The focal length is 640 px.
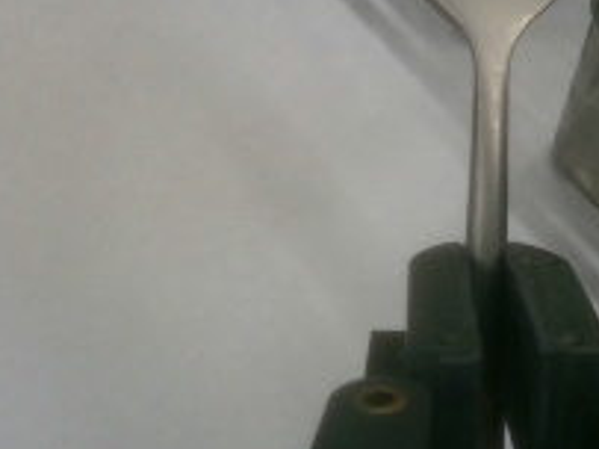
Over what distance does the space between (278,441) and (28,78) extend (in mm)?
165

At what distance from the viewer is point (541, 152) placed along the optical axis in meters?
0.214

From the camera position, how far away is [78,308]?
0.225 meters

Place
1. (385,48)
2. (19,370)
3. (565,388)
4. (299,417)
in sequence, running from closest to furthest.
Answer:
(565,388), (299,417), (19,370), (385,48)

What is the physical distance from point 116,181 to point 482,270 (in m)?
0.178

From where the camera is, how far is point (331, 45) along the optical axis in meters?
0.246

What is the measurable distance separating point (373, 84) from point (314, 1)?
44 millimetres

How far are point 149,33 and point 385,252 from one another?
0.417 ft

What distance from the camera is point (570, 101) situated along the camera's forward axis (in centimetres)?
17.7

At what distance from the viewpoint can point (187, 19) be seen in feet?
0.857

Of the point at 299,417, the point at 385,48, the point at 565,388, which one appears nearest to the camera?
the point at 565,388

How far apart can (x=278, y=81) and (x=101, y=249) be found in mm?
85

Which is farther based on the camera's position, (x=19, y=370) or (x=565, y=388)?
(x=19, y=370)

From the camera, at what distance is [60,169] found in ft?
0.807

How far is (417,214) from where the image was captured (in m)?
0.215

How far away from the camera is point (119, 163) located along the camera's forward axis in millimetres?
243

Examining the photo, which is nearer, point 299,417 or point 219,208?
point 299,417

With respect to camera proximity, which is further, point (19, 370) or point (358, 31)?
point (358, 31)

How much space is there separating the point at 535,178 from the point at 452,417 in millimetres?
167

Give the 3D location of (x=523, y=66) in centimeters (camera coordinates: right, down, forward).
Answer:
(8.2, -5.9, 22.8)

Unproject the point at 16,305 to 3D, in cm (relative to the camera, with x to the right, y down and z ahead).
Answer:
(-9.0, 2.7, 23.0)

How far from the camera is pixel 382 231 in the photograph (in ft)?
0.705

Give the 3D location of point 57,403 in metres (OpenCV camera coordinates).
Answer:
(-0.073, 0.056, 0.214)
